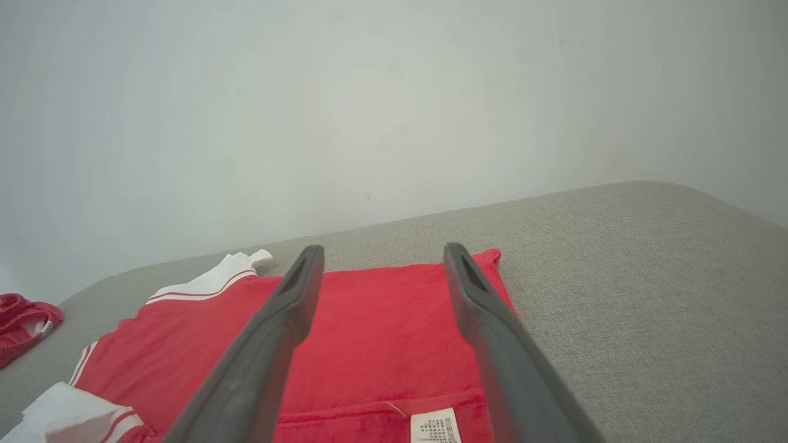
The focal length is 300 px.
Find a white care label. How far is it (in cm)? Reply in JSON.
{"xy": [433, 425], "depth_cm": 17.4}
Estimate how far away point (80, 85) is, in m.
0.570
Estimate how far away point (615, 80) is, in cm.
50.3
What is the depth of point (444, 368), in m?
0.212
